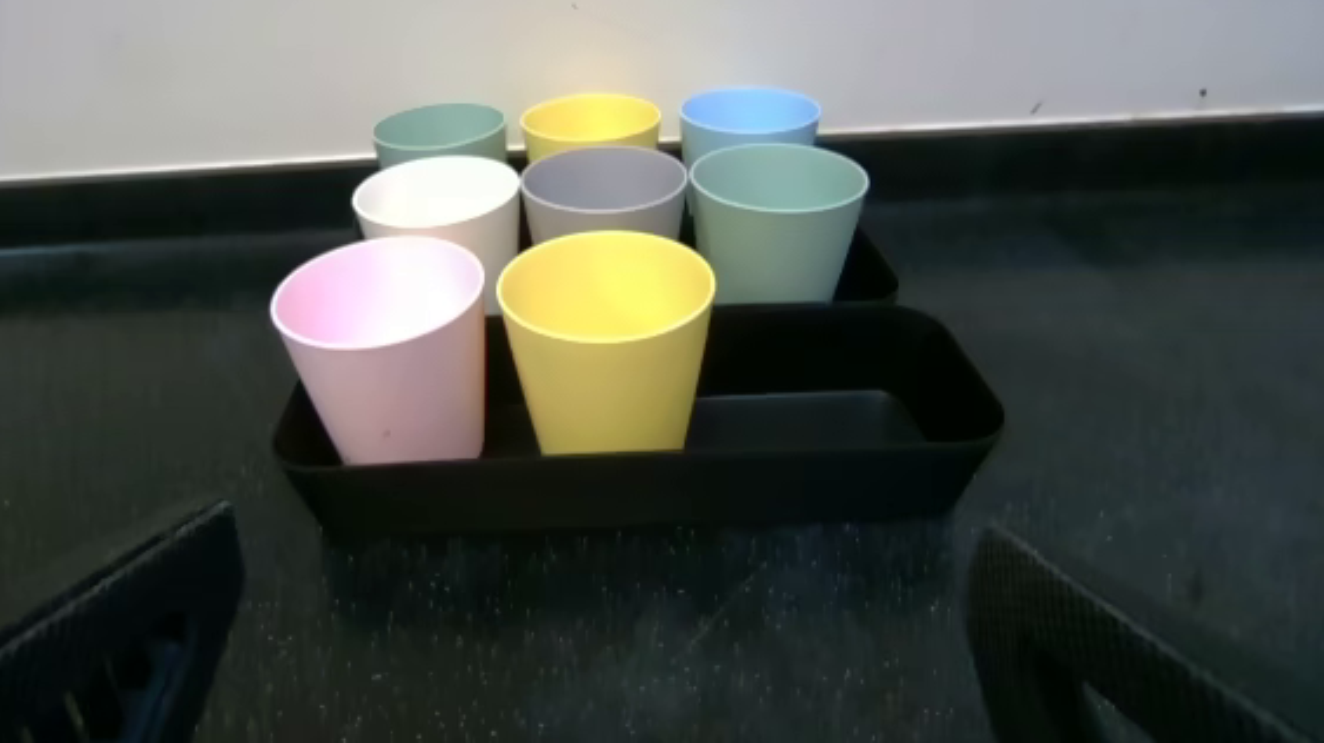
If something struck the pink cup on its right as seen in the photo, would the pink cup move toward the edge or the middle of the frame?

the edge

A person stands in front of the camera, facing it. Which of their hands, left or right, is farther from the pink cup?

left

